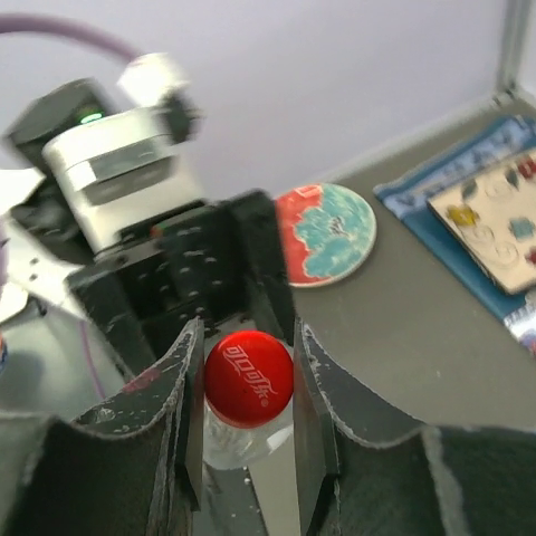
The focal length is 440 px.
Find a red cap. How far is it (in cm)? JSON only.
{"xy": [249, 365], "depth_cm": 12.9}
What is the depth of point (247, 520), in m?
0.548
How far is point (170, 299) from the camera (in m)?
0.235
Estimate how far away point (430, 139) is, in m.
0.826
